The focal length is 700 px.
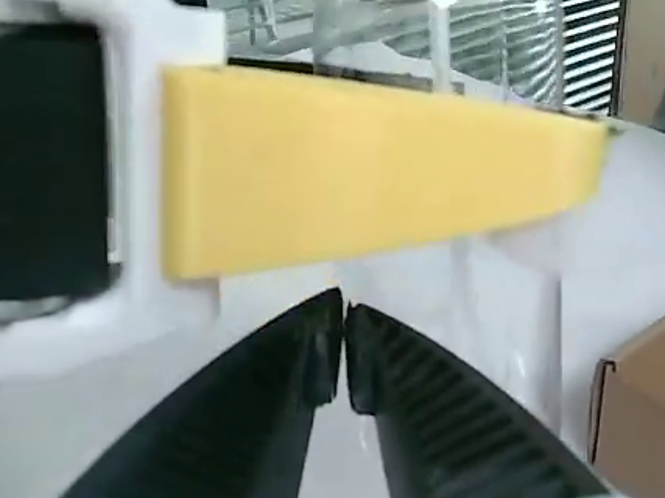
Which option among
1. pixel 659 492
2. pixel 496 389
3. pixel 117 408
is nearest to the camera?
pixel 496 389

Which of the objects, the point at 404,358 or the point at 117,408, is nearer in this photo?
the point at 404,358

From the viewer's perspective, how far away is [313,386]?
4.68 inches

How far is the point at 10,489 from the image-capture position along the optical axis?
0.295 m

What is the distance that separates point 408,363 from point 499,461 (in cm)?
2.5

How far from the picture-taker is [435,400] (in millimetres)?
101

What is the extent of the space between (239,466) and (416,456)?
0.023 meters

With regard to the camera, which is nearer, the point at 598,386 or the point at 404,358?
the point at 404,358

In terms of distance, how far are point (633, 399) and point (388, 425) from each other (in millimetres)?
183

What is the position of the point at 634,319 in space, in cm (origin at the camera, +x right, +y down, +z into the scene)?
(15.2, 3.6, 34.4)

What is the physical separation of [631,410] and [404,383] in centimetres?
18.5

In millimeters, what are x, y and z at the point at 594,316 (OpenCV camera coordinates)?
(133, 35, 349)

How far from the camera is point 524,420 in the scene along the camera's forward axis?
3.77 inches

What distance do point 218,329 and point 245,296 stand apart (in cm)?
2.9

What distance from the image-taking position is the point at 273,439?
0.096m

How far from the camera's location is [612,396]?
0.260 metres

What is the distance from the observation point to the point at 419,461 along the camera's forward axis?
9.2 cm

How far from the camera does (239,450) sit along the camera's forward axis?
0.093m

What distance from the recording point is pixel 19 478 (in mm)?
299

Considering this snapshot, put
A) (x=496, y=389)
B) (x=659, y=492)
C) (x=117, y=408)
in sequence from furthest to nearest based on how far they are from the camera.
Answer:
(x=117, y=408) > (x=659, y=492) > (x=496, y=389)

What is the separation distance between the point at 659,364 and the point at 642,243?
144 millimetres

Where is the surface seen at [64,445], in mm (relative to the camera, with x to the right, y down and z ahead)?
(-113, 83, 313)
